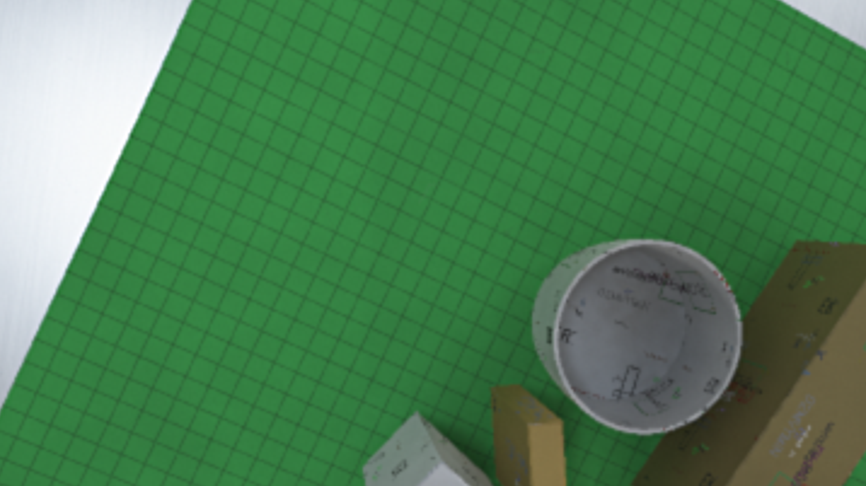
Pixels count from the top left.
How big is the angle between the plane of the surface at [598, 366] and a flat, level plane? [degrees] approximately 0°
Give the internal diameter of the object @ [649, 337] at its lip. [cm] approximately 6.7 cm
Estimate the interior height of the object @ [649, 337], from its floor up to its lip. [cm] approximately 5.2 cm
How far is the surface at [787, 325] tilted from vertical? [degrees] approximately 0°
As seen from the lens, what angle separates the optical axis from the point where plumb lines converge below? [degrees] approximately 6°
